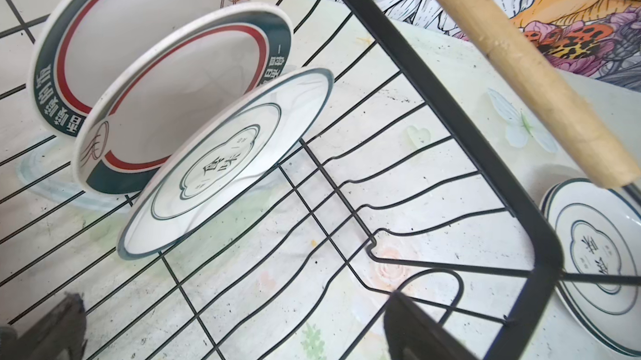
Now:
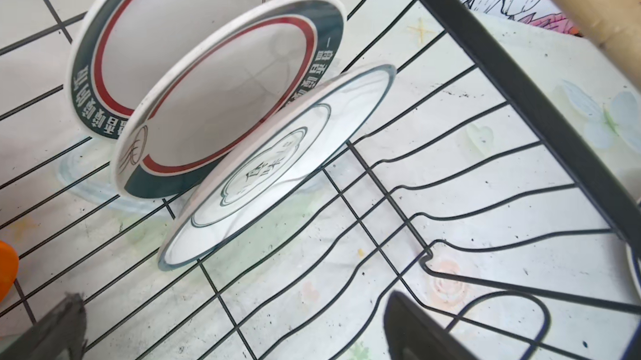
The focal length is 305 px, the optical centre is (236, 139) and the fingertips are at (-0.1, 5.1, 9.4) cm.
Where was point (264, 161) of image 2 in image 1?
[220, 155]
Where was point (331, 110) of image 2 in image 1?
[281, 110]
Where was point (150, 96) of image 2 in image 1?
[110, 92]
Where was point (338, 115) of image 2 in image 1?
[288, 114]
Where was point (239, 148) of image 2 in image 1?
[195, 140]
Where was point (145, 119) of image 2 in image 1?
[106, 115]
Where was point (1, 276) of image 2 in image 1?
out of view
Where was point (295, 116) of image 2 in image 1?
[246, 112]
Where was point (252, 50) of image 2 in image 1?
[209, 54]
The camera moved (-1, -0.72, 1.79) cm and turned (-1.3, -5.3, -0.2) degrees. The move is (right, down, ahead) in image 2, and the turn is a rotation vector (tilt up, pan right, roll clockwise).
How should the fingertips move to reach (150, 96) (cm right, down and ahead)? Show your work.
In image 1: (110, 92)
Lens distortion: small
Without the rotation = (110, 92) rotated by (1.3, 5.3, 0.2) degrees = (142, 86)
Disparity in y = 86 − 96 = -10 px
Pixels from centre = 86 − 139 = -53 px
Depth = (focal length × move down − pixels from centre × move ahead) ÷ disparity = (305 × (-0.72) − (-53) × 1.79) ÷ (-10) = (-219.6 − (-94.87)) ÷ (-10) = -124.73 ÷ (-10) = 12.5 cm
Right of the camera ≈ -3.6 cm
Down from the camera ≈ -1.6 cm
Offset = (right, down, depth) − fingertips = (-3.6, -1.6, 12.5) − (-0.1, 5.1, 9.4) = (-3.5, -6.7, 3.1) cm
Would closing now pinch that exact spot? no
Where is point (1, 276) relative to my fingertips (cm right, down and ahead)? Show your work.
In image 1: out of view, so can't triangulate
Estimated depth ≈ 20.2 cm
Right of the camera ≈ -15.6 cm
Down from the camera ≈ 8.5 cm
Offset = (right, down, depth) − fingertips = (-15.6, 8.5, 20.2) − (-0.1, 5.1, 9.4) = (-15.5, 3.4, 10.8) cm
Would closing now pinch that exact spot? no
